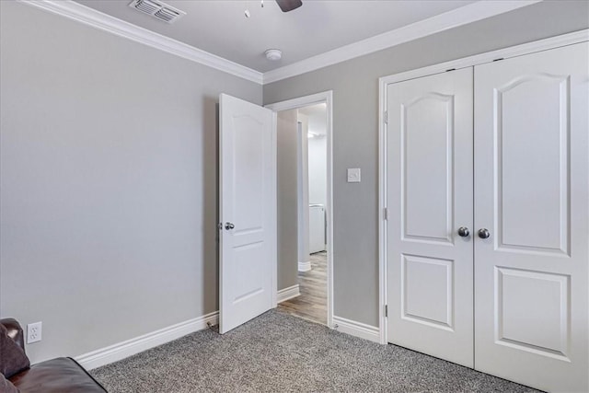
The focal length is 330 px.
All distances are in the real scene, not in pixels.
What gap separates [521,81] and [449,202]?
867 mm

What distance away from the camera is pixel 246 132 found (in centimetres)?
306

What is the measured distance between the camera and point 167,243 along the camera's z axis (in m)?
2.70

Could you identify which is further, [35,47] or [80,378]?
[35,47]

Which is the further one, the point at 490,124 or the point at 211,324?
the point at 211,324

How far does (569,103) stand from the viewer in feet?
6.22

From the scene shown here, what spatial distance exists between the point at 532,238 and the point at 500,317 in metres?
0.55

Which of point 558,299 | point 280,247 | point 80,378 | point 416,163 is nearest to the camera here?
point 80,378

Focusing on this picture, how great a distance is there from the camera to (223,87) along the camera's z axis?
10.3 ft

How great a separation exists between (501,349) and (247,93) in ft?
9.92

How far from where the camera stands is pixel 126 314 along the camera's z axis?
2.45m

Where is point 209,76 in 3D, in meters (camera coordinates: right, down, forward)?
(-0.78, -1.10, 3.01)

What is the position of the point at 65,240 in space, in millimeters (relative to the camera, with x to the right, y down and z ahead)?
(-1502, 290, 2148)

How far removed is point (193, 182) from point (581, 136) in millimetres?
2734

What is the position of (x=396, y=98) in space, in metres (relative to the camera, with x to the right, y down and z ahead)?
(0.80, -0.76, 2.56)

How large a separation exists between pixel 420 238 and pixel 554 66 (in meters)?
1.34

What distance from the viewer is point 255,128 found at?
3172 mm

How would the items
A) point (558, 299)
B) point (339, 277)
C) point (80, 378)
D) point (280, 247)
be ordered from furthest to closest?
1. point (280, 247)
2. point (339, 277)
3. point (558, 299)
4. point (80, 378)

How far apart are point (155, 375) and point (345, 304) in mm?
1556

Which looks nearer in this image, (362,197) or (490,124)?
(490,124)

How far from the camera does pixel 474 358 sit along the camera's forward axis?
7.30 feet

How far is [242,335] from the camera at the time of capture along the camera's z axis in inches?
110

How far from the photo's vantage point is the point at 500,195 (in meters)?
2.12
